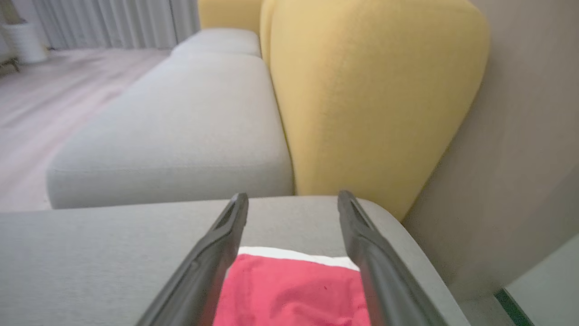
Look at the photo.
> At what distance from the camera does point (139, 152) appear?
49.0 cm.
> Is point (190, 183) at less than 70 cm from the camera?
Yes.
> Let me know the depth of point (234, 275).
22.2 cm.
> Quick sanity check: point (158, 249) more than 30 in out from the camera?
No.
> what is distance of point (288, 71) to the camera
65.4 cm.
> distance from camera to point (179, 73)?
90.4 cm.
